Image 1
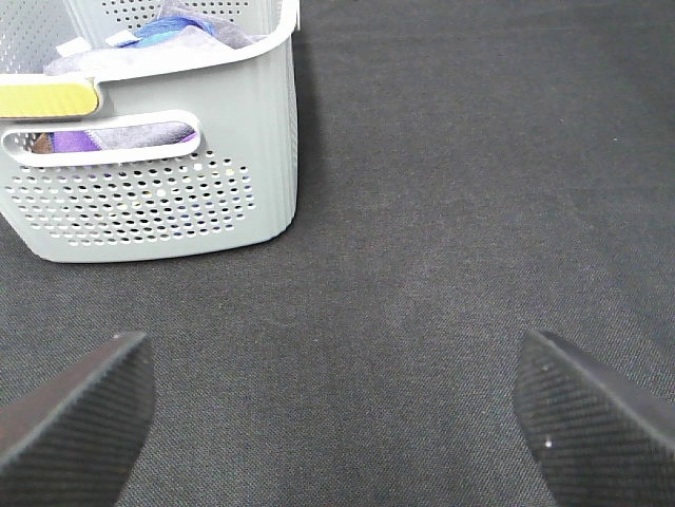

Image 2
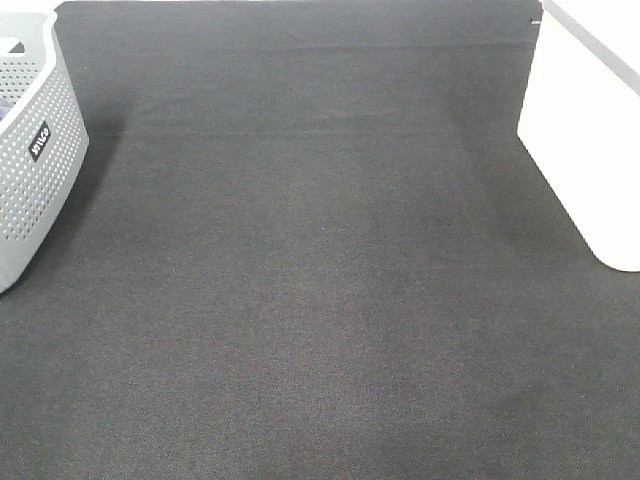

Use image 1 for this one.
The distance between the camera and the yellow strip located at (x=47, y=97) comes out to 28.6 centimetres.
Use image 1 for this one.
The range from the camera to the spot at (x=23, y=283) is 41.8 centimetres.
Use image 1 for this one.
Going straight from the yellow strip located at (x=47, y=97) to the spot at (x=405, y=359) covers 27.6 centimetres.
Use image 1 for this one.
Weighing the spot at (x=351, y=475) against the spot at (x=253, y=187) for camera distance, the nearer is the spot at (x=351, y=475).
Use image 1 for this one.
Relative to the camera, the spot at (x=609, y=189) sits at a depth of 47.1 centimetres.
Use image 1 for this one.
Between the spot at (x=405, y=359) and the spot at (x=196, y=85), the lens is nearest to the spot at (x=196, y=85).
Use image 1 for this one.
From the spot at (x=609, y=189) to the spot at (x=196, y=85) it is 37.1 centimetres.
